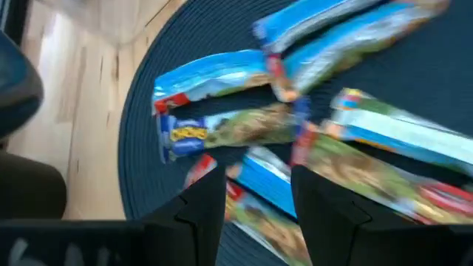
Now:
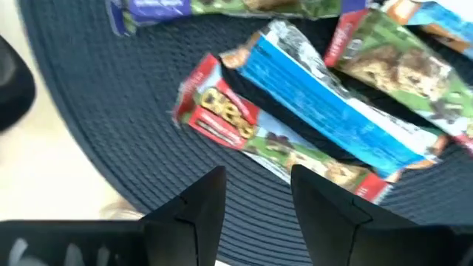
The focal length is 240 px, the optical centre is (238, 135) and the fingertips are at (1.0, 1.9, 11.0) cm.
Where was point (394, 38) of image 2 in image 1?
[336, 149]
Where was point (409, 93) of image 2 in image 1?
[356, 184]
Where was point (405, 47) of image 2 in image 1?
[346, 154]
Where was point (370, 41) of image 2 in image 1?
[319, 151]
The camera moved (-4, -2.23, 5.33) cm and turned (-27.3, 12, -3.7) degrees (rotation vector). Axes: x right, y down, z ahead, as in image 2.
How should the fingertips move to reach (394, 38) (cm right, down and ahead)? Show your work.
Same point in image 1: (336, 149)
Lens distortion: small
Corrected for the turn = (336, 149) rotated by (27.3, -12, 3.7) degrees = (289, 36)
Disparity in x = 289 - 394 = -105 px
Pixels from centre = 289 - 238 = 51 px
Depth = (focal length * move right - pixels from centre * move ahead) / disparity = (240 * (-4) - 51 * 5.33) / (-105) = (-960 - 271.83) / (-105) = -1231.83 / (-105) = 11.7 cm
Right of the camera = (x - centre x) * depth / focal length = (394 - 238) * 11.7 / 240 = 7.6 cm
Down from the camera = (y - centre y) * depth / focal length = (38 - 135) * 11.7 / 240 = -4.7 cm
From the fingertips = (right, down, depth) - fingertips = (7.6, -4.7, 11.7) - (1.0, 1.9, 11.0) = (6.6, -6.6, 0.7) cm
Would the fingertips close on that exact spot? no
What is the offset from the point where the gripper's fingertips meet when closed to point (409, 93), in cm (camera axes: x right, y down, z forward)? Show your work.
Same point in image 1: (356, 184)
Lens distortion: small
Corrected for the turn = (356, 184) rotated by (27.3, -12, 3.7) degrees = (299, 73)
Disparity in x = 299 - 409 = -110 px
Pixels from centre = 299 - 238 = 61 px
Depth = (focal length * move right - pixels from centre * move ahead) / disparity = (240 * (-4) - 61 * 5.33) / (-110) = (-960 - 325.13) / (-110) = -1285.13 / (-110) = 11.7 cm
Right of the camera: about 8.5 cm
Down from the camera: about -2.1 cm
From the fingertips = (right, down, depth) - fingertips = (8.5, -2.1, 11.7) - (1.0, 1.9, 11.0) = (7.5, -4.0, 0.7) cm
Would the fingertips close on that exact spot? no
